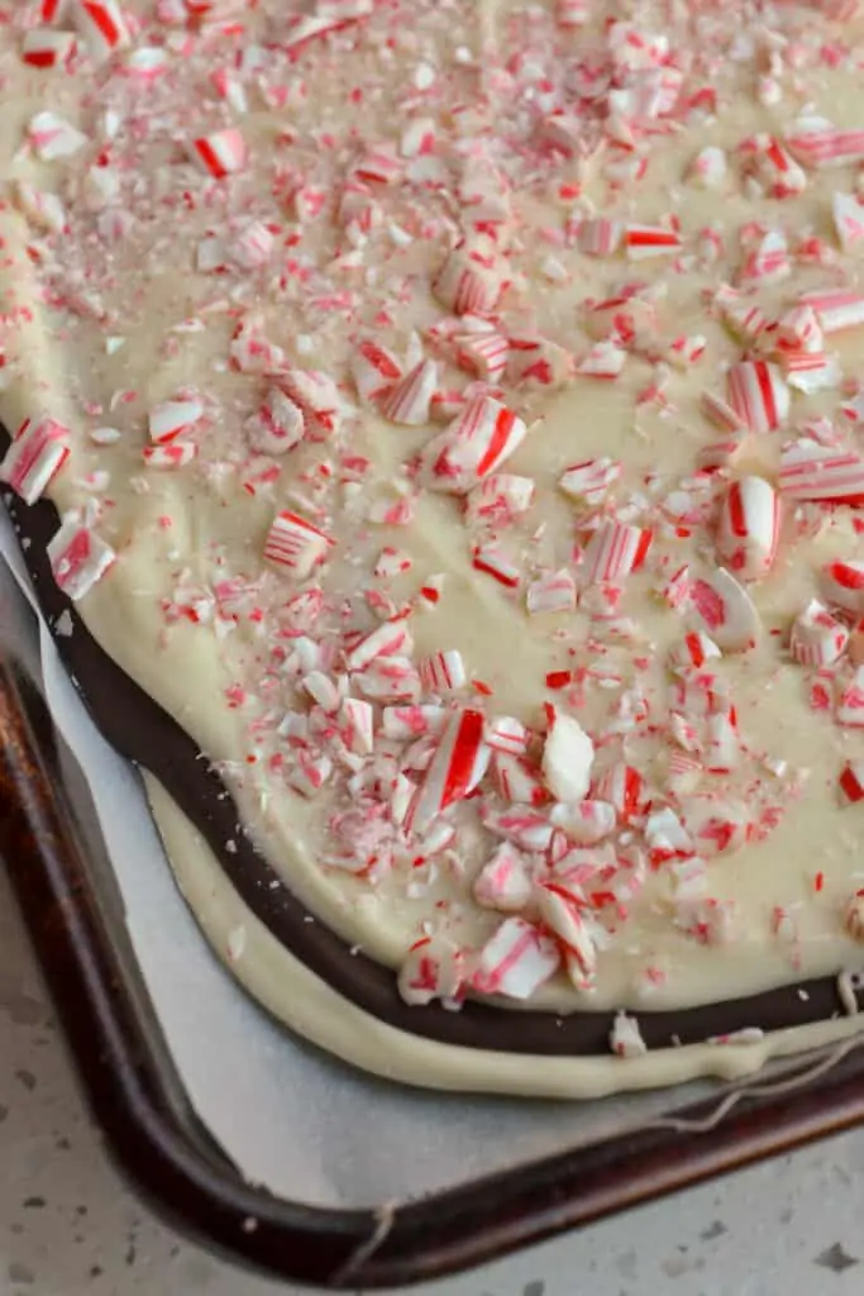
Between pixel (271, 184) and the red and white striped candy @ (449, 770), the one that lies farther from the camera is pixel (271, 184).
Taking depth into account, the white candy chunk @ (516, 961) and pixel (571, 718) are three centimetres apart.
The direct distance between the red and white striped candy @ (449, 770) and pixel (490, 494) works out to four centimetres.
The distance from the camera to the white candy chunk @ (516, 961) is twenty-seven centimetres.
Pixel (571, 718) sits twenty-eight centimetres from the camera.
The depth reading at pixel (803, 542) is twenty-nine centimetres.
